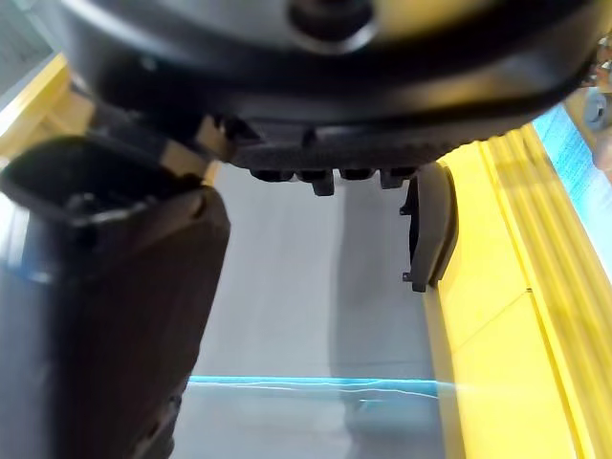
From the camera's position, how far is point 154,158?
56mm

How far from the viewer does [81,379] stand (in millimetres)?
50

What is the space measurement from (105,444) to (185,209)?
0.052 metres

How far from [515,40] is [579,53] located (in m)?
0.013

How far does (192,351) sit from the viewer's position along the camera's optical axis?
0.258 feet

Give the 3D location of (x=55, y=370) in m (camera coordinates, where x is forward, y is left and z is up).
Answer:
(0.046, 0.042, -0.021)

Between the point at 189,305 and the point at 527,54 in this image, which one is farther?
the point at 189,305

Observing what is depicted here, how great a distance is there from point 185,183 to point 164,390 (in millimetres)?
52

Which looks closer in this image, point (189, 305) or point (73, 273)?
point (73, 273)

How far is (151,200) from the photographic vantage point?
52 mm

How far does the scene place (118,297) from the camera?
51 mm

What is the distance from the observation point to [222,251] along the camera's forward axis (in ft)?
0.260

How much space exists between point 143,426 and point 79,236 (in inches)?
2.05

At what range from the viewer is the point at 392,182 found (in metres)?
0.103

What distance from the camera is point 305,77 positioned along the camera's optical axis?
0.157 ft

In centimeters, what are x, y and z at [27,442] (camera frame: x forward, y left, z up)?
(4.8, 5.0, -3.5)

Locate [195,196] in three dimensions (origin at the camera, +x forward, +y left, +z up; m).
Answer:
(0.062, 0.026, 0.009)

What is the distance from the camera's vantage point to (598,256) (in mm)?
172

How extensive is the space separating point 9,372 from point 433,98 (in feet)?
0.275

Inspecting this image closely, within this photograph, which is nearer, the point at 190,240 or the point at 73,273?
the point at 73,273
